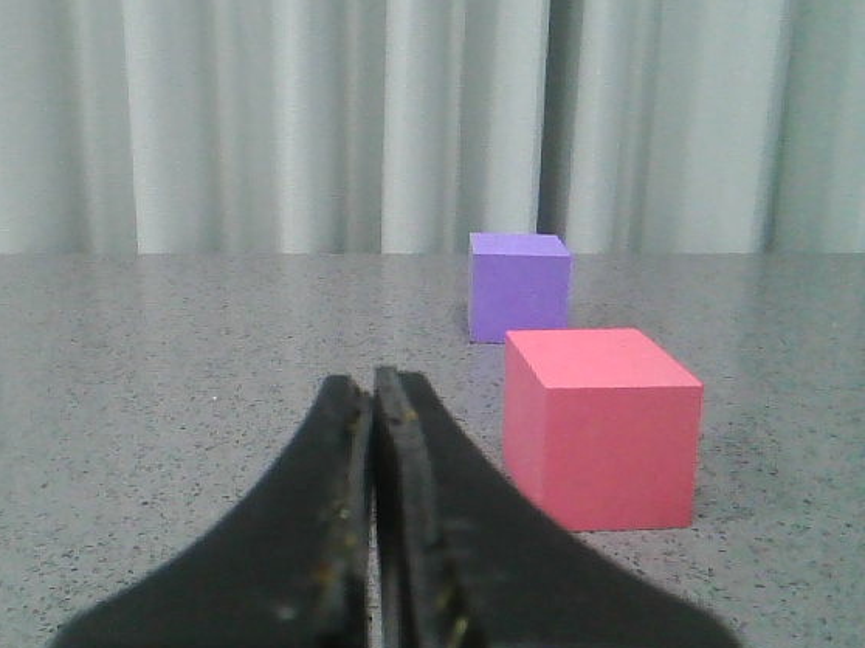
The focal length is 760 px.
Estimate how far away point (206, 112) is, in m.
0.713
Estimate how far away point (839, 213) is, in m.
0.731
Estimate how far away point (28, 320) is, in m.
0.537
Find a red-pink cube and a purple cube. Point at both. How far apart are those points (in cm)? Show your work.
Red-pink cube: pixel (602, 410), depth ≈ 28.5 cm
Purple cube: pixel (521, 270), depth ≈ 47.7 cm
Difference in the image plane ≈ 4.8 cm
Depth difference = 47.7 - 28.5 = 19.2 cm
Straight-line distance = √(difference in the image plane² + depth difference²) = √(4.8² + 19.2²) = 19.8 cm
